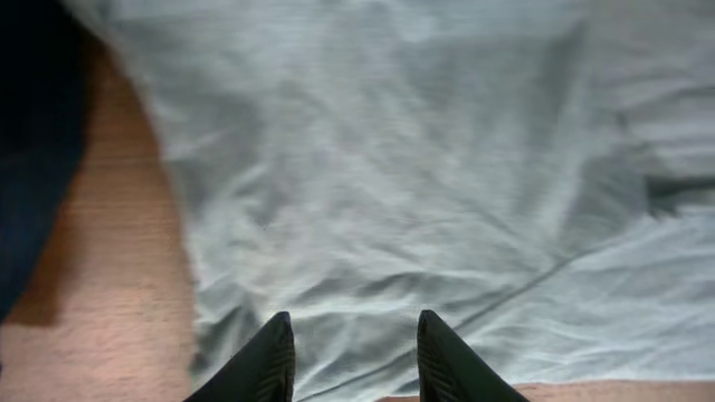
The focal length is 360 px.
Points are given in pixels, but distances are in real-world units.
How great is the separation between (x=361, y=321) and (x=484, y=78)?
12.2 centimetres

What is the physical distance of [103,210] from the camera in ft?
0.502

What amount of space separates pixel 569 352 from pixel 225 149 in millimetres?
196

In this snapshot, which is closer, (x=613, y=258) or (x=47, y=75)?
(x=47, y=75)

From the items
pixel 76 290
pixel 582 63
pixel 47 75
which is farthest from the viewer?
pixel 76 290

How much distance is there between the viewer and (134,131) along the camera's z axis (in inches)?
5.64

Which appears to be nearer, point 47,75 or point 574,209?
point 47,75

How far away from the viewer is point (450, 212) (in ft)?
0.526

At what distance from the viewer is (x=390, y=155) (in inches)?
5.96

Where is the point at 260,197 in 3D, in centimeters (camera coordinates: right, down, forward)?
(-4.2, -0.2, 15.5)

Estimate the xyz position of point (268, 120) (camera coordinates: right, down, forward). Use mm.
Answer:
(-36, -33, 145)

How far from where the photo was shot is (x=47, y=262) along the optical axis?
0.159 meters

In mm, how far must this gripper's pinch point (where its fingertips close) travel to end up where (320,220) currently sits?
71

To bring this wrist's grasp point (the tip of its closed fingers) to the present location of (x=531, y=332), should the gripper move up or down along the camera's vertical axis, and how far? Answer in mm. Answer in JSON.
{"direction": "down", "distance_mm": 32}

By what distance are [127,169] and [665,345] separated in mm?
269

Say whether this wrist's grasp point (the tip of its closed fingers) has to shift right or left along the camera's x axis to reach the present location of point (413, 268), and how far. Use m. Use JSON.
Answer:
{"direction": "right", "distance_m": 0.027}

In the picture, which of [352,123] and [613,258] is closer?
[352,123]

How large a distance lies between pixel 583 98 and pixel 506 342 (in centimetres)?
12.1

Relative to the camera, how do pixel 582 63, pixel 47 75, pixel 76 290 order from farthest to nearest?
pixel 76 290 → pixel 582 63 → pixel 47 75

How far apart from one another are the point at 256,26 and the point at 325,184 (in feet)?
0.216

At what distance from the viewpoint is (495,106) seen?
0.147 meters

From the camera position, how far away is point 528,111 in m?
0.148

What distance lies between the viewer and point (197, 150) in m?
0.147

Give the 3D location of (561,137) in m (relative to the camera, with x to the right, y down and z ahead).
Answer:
(0.085, -0.027, 0.152)

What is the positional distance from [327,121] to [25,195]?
112 millimetres

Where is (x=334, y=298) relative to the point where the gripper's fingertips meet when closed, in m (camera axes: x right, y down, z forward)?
(-0.010, 0.012, 0.077)

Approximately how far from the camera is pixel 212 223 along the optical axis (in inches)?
6.20
